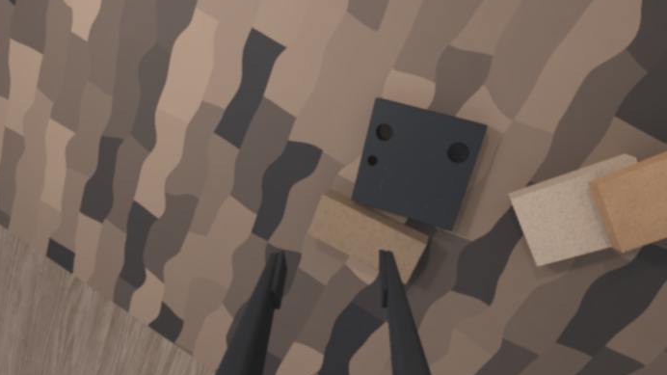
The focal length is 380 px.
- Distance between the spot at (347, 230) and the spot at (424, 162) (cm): 10.6
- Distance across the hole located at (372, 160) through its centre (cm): 1.0
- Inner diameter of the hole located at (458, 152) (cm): 2.0
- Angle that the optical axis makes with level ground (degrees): 67
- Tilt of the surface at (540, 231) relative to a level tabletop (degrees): 0
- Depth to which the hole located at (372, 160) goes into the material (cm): 1.3
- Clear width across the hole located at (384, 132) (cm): 1.7
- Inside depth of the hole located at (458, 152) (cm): 1.5
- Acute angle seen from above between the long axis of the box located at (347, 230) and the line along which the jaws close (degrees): 23
